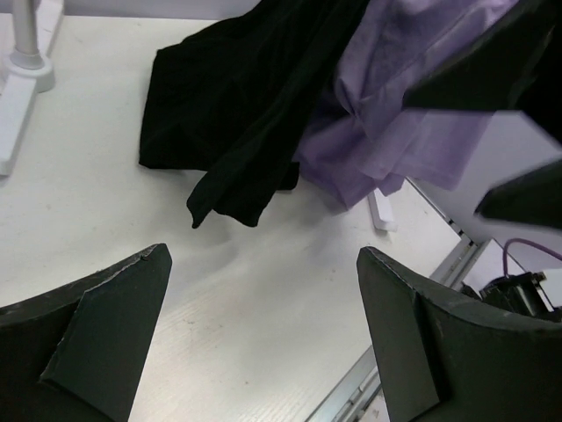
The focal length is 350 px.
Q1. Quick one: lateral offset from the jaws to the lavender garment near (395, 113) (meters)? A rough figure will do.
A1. right 0.13 m

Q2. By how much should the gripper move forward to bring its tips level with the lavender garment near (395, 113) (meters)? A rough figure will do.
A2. approx. 0.23 m

